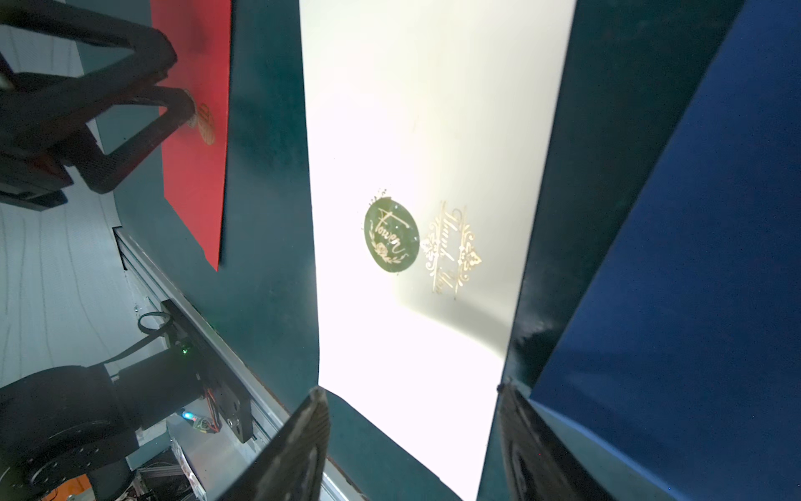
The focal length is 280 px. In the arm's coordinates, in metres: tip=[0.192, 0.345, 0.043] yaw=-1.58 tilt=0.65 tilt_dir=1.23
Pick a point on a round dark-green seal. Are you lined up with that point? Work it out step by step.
Round dark-green seal: pixel (390, 226)
Going straight down, the gripper lands at: (451, 358)
Gap right in the image ≈ -0.030 m
Gap up in the image ≈ 0.049 m
Image right, in the arm's axes = (cos(yaw), sin(yaw)) = (cos(-1.58), sin(-1.58)) = (-0.009, -1.000)
Image up, in the arm's axes = (-sin(yaw), cos(yaw)) = (1.000, -0.009)
Move = gap right × image right + gap up × image up = -0.030 × (-0.009, -1.000) + 0.049 × (1.000, -0.009) = (0.049, 0.030) m
New position = tip + move = (0.192, 0.345) + (0.049, 0.030) = (0.241, 0.375) m
Distance to move = √(0.049² + 0.030²) = 0.057 m
Lined up (within 0.02 m)? 0.057 ≥ 0.02, so no
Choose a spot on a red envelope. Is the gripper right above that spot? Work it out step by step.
Red envelope: pixel (196, 23)
Going straight down, the gripper lands at: (451, 358)
Gap right in the image ≈ -0.182 m
Gap up in the image ≈ 0.152 m
Image right, in the arm's axes = (cos(yaw), sin(yaw)) = (cos(-1.58), sin(-1.58)) = (-0.009, -1.000)
Image up, in the arm's axes = (-sin(yaw), cos(yaw)) = (1.000, -0.009)
Move = gap right × image right + gap up × image up = -0.182 × (-0.009, -1.000) + 0.152 × (1.000, -0.009) = (0.154, 0.181) m
New position = tip + move = (0.192, 0.345) + (0.154, 0.181) = (0.346, 0.526) m
Distance to move = √(0.154² + 0.181²) = 0.238 m
Lined up (within 0.02 m)? 0.238 ≥ 0.02, so no
